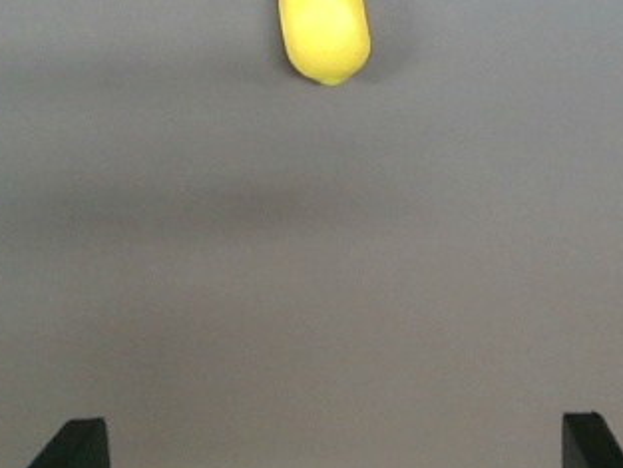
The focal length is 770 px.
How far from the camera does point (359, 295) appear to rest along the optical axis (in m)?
0.616

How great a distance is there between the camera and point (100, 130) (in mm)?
589

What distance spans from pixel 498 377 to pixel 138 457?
30.7cm

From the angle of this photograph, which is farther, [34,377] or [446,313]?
[34,377]

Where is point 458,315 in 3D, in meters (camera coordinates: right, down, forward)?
(0.117, 0.064, 0.614)

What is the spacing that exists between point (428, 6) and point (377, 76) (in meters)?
0.063

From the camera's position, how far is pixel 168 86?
1.879ft

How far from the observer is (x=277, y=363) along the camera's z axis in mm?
642

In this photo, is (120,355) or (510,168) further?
(120,355)

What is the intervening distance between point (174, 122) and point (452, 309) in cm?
25.9

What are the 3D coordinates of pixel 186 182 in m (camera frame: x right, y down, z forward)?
(-0.094, -0.040, 0.597)

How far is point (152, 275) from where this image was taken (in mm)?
626

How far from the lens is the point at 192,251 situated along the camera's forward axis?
0.616 meters

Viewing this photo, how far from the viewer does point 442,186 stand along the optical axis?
0.578m

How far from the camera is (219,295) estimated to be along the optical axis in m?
0.627

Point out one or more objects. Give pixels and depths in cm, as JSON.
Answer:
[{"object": "lemon", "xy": [327, 20], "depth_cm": 48.7}]

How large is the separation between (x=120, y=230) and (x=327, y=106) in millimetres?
189

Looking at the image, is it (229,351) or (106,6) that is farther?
(229,351)
